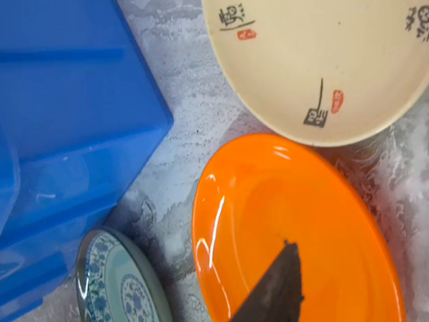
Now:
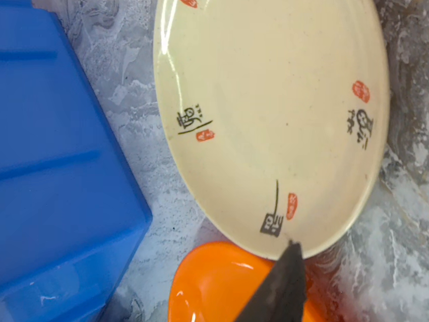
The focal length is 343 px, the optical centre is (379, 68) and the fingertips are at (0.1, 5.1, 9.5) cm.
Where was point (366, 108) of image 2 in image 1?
out of view
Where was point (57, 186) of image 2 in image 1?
[83, 76]
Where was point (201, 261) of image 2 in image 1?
[235, 153]
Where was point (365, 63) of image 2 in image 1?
out of view
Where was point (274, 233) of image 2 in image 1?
[318, 124]
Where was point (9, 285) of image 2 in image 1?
[40, 158]
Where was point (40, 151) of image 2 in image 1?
[66, 40]
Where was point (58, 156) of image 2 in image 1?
[84, 48]
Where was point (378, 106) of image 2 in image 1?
out of view
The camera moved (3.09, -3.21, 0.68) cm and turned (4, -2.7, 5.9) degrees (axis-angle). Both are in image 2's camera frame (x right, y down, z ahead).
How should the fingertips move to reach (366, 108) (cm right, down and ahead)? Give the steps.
Same point in image 1: out of view, so can't triangulate
Depth ≈ 13.3 cm
Right of the camera ≈ -0.5 cm
Down from the camera ≈ 1.4 cm
From the fingertips = (right, down, depth) - fingertips = (-0.5, 1.4, 13.3) - (0.1, 5.1, 9.5) = (-0.6, -3.7, 3.8) cm
Between the fingers? no
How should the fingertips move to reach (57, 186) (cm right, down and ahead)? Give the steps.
Same point in image 1: (83, 76)
Lens distortion: small, but non-square pixels can throw off triangulation
Depth ≈ 22.1 cm
Right of the camera ≈ -20.9 cm
Down from the camera ≈ 7.2 cm
From the fingertips = (right, down, depth) - fingertips = (-20.9, 7.2, 22.1) - (0.1, 5.1, 9.5) = (-21.0, 2.1, 12.6) cm
Between the fingers? no
